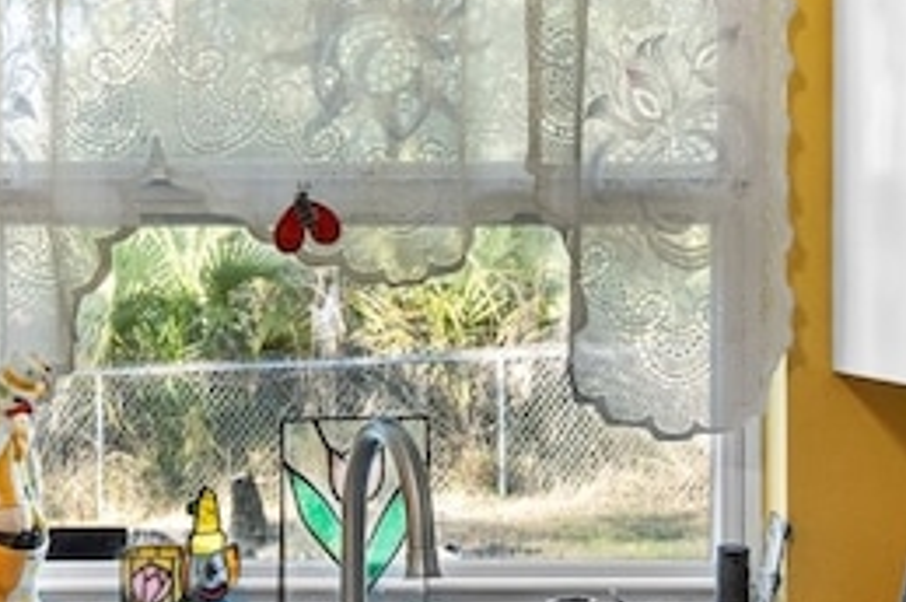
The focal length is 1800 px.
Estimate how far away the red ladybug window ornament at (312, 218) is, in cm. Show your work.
Edges: (271, 229), (343, 229)
True span: about 8.3 cm
Apparent span = 343 - 271 = 72 px
Depth = focal length * true span / apparent span = 1800 * 8.3 / 72 = 207.5 cm
